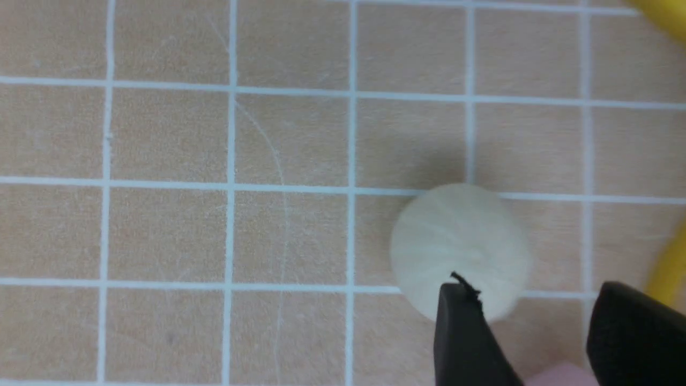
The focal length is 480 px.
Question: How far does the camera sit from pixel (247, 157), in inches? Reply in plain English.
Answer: The camera sees pixel (247, 157) at a depth of 7.6 inches.

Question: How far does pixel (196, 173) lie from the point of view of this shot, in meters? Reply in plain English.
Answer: From where the picture was taken, pixel (196, 173) is about 0.193 meters away.

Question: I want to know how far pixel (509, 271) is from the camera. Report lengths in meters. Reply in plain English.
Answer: From the lens, pixel (509, 271) is about 0.168 meters away.

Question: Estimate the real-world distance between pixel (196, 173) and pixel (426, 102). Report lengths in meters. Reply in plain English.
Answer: A straight line from pixel (196, 173) to pixel (426, 102) would be 0.097 meters long.

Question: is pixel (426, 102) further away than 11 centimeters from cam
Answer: Yes

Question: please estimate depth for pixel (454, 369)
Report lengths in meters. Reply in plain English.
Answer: Pixel (454, 369) has a depth from the camera of 0.084 meters.

